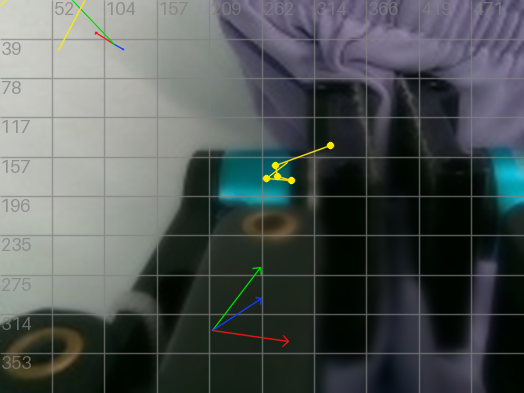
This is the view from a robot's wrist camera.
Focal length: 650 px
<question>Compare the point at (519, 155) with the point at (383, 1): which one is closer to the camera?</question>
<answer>When the point at (519, 155) and the point at (383, 1) are compared by distance to the camera, the closer is the point at (519, 155).</answer>
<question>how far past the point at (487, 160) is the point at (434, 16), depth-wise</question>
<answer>How much farther the point at (434, 16) is than the point at (487, 160) from the camera: 5.3 cm.</answer>
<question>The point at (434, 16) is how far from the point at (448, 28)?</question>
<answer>The distance from the point at (448, 28) to the point at (434, 16) is 0.5 cm.</answer>
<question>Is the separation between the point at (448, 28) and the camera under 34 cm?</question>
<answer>yep</answer>
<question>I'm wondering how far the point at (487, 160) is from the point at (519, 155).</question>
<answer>The Euclidean distance from the point at (519, 155) to the point at (487, 160) measures 0.5 cm.</answer>
